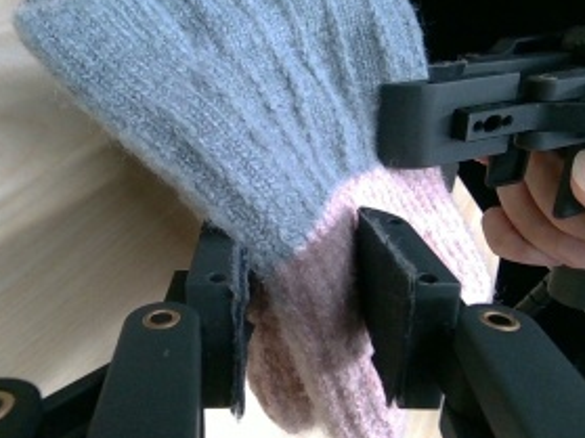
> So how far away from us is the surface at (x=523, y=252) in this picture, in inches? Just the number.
8.4
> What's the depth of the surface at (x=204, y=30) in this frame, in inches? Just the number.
3.6
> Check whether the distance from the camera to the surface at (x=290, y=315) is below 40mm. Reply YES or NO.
NO
